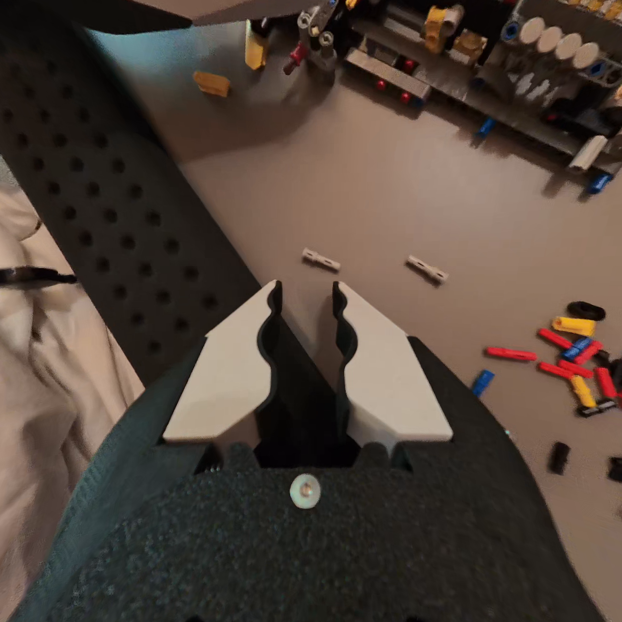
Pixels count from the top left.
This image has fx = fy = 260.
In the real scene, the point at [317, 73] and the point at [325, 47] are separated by 28 millimeters, point to point.
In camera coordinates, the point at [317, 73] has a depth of 166 millimeters.
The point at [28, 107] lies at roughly 176 millimeters from the camera.
